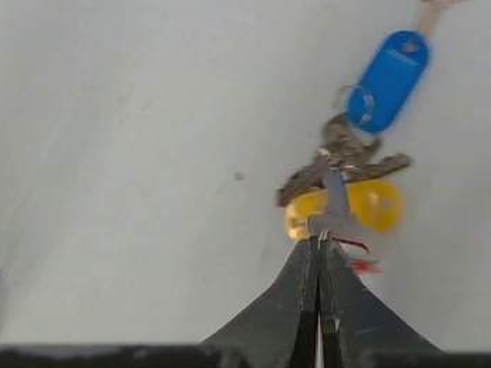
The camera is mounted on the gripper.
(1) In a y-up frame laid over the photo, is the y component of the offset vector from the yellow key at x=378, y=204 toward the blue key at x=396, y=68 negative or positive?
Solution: positive
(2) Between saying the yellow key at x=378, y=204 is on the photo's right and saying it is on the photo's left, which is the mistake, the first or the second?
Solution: the second
